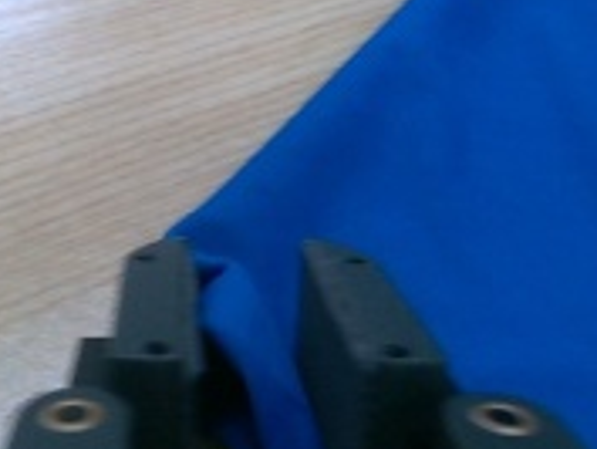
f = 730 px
1. From the camera, how far is point (45,194) (centimetres)? Number only.
12.4
2. I wonder if point (430,413) is further away from the camera than point (251,234). (yes/no)
No.
3. What's the distance to point (82,113) from the camera position (centimetres)? Number only.
13.6
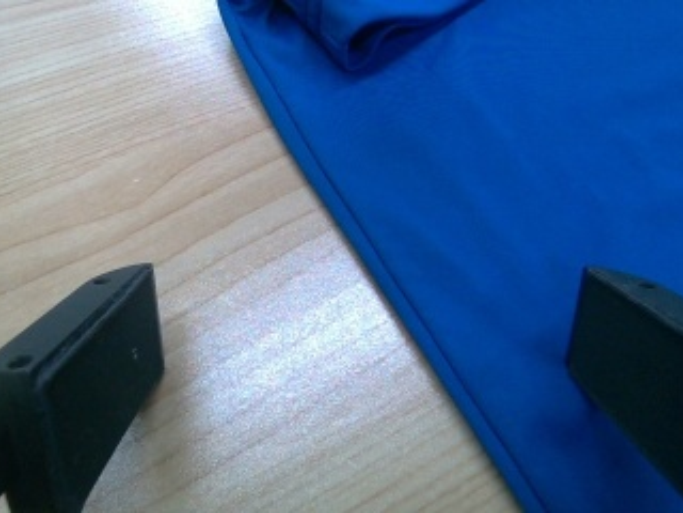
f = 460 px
4. From the camera, how far is point (186,330) (centimetres)? Number only.
10.2
5. I wonder if point (643,189) is further away from the camera than point (400,366). (yes/no)
Yes.
6. What's the distance to point (504,144) from the camera position (centimetres)? Number only.
12.9
